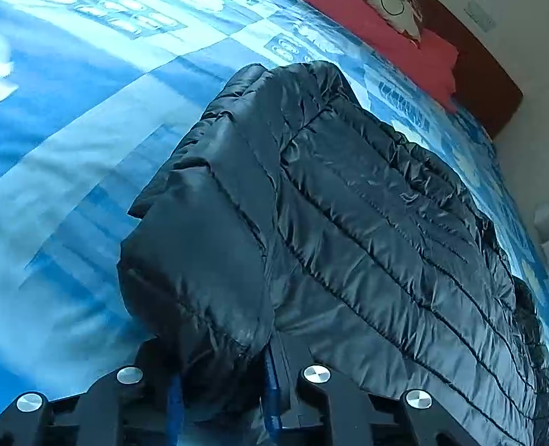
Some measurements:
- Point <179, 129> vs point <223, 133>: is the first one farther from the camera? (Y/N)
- Y
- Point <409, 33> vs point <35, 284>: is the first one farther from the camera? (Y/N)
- Y
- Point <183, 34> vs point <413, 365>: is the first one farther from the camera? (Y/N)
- Y
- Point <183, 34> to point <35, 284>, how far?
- 32.8 centimetres
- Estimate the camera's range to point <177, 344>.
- 8.0 centimetres
